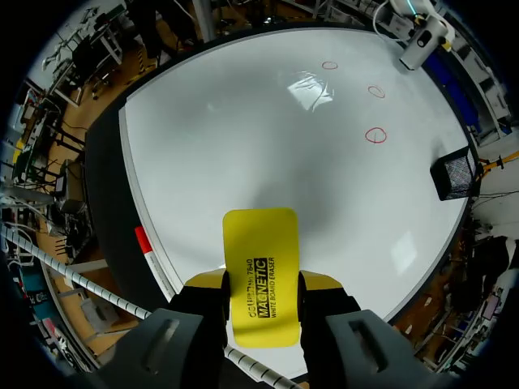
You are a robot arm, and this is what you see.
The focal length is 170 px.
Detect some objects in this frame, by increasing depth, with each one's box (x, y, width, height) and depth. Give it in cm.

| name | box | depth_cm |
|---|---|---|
| red whiteboard marker | [135, 226, 40, 75] | 17.5 |
| white whiteboard | [120, 28, 347, 291] | 20.7 |

